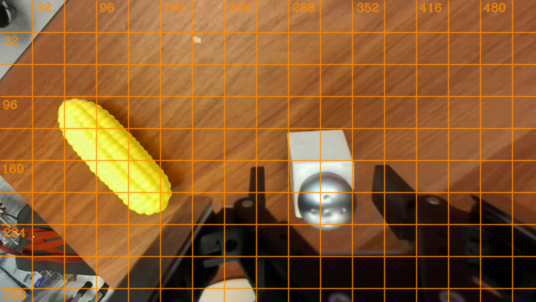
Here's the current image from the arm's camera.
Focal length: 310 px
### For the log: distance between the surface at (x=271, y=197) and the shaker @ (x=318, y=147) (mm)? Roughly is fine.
65 millimetres.

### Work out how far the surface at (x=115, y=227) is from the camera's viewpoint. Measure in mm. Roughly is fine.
235 millimetres.

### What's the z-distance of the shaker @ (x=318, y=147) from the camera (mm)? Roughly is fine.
166 millimetres.

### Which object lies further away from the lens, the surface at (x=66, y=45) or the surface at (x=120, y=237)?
The surface at (x=120, y=237).

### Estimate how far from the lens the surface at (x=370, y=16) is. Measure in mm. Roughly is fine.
178 millimetres.

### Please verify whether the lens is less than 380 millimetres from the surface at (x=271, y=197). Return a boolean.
True

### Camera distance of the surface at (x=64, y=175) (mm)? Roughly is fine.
229 millimetres.

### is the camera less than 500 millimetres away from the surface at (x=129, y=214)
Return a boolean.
True

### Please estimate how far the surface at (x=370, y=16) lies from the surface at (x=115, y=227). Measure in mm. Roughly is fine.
230 millimetres.

